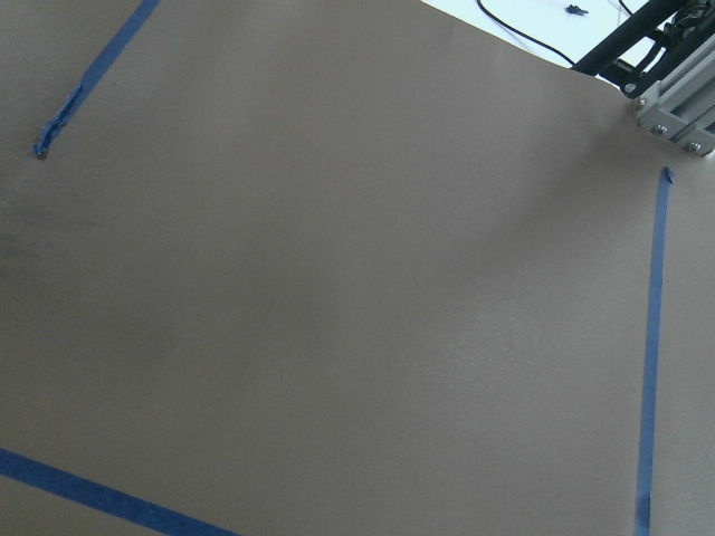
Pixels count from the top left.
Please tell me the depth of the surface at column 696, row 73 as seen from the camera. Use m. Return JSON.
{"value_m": 0.374}
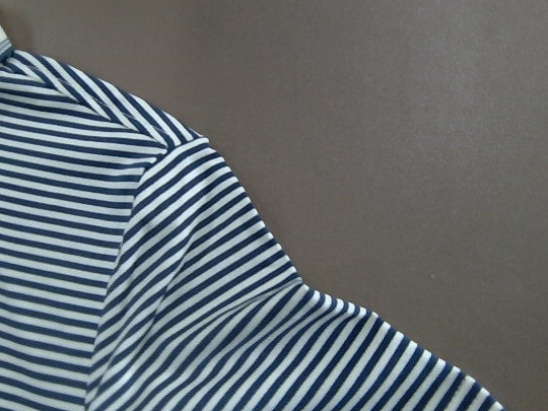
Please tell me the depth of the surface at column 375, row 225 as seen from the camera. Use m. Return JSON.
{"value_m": 0.208}
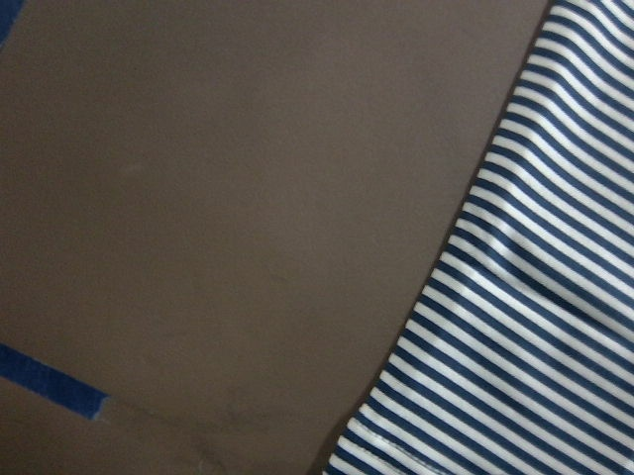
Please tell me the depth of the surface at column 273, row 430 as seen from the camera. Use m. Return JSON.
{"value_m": 0.153}
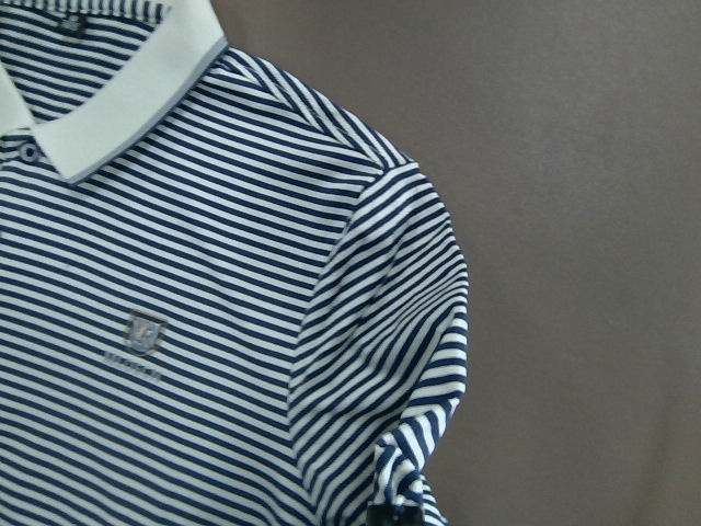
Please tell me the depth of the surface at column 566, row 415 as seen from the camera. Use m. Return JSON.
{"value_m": 0.233}
